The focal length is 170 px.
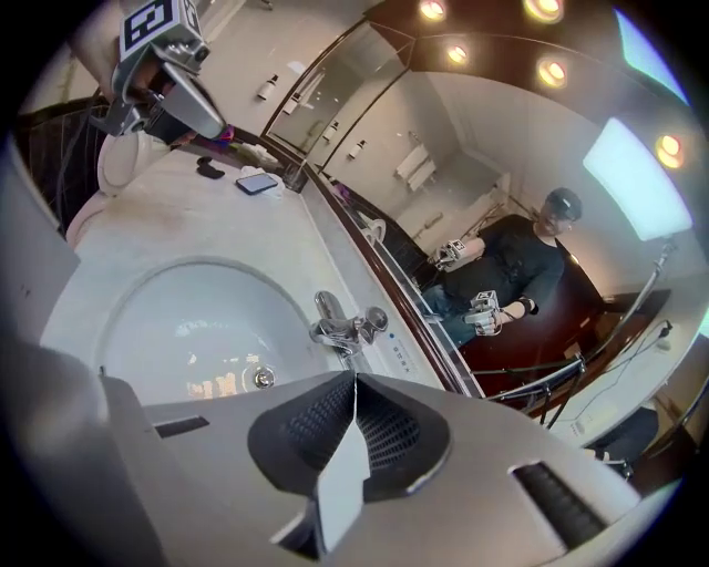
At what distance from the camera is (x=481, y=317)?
46.0 centimetres

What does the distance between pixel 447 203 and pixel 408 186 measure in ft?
1.460

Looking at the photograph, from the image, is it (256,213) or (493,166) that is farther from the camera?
(493,166)

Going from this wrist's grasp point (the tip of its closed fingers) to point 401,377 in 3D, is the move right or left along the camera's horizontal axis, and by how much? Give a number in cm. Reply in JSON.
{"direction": "right", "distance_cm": 10.3}

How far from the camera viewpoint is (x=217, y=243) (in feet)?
0.905

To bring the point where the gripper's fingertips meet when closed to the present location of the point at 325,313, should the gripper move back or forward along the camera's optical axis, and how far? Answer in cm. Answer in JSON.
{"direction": "forward", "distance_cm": 24.7}

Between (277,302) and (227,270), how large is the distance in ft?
0.375

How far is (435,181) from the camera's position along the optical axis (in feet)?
5.050

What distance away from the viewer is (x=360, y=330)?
271 millimetres

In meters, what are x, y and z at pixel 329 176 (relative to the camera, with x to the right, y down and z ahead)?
(-0.235, -0.917, 1.181)

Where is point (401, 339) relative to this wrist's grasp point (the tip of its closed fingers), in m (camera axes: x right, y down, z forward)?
(0.101, 0.056, 0.240)

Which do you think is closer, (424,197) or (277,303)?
(277,303)

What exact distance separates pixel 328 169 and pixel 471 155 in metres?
1.528

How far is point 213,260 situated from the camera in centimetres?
24.9

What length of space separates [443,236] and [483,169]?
33.25 inches

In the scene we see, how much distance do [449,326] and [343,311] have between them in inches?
29.04

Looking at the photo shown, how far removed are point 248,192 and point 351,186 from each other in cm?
111.2

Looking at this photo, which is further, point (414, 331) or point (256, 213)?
point (256, 213)

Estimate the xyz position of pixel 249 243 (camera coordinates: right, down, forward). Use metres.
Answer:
(-0.253, -0.108, 0.338)

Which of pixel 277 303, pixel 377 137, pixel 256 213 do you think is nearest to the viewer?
pixel 277 303

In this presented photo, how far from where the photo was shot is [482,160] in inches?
47.82

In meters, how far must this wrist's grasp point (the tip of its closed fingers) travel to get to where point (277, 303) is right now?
0.243

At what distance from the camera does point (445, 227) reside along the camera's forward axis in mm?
1542

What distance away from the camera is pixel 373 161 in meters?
1.182

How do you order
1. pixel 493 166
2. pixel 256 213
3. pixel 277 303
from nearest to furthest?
pixel 277 303 → pixel 256 213 → pixel 493 166

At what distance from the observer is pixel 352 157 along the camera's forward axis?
1101 mm

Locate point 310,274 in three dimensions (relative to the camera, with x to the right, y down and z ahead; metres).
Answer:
(-0.123, -0.039, 0.414)
